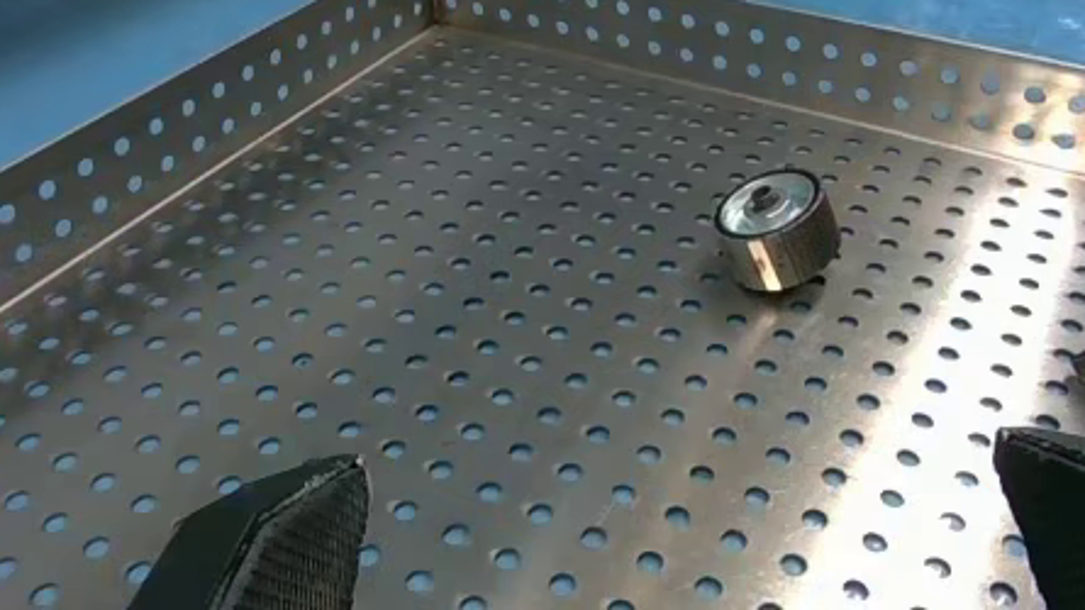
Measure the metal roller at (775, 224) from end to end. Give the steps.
True span ≈ 3.6 cm
Edge pixels: (759, 176), (795, 284)
Span in pixels = sqrt((795 - 759)^2 + (284 - 176)^2) = 114 px
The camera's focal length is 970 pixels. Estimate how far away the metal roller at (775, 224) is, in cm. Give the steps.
Depth = focal length * true span / span in pixels = 970 * 3.6 / 114 = 30.6 cm
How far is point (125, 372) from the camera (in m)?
0.274
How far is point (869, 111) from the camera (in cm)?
36.9
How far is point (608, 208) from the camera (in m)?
0.328
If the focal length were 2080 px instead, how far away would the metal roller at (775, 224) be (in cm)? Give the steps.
Depth = focal length * true span / span in pixels = 2080 * 3.6 / 114 = 65.7 cm
